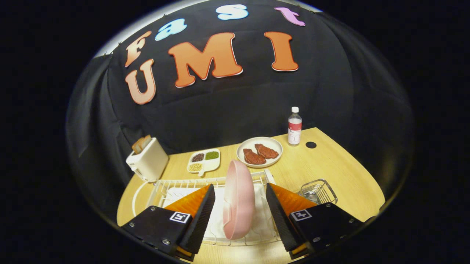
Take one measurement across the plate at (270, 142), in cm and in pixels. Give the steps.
Real span ≈ 19.7 cm
Opposite edges: (236, 152), (282, 152)
Span in pixels = 282 - 236 = 46 px
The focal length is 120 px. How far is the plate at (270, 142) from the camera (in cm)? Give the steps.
Depth = focal length × real span / span in pixels = 120 × 19.7 / 46 = 51.4 cm
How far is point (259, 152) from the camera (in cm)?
50.0
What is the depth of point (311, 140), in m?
0.517
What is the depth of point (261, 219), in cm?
23.5
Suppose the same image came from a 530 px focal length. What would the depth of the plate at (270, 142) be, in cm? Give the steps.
Depth = focal length × real span / span in pixels = 530 × 19.7 / 46 = 227.0 cm
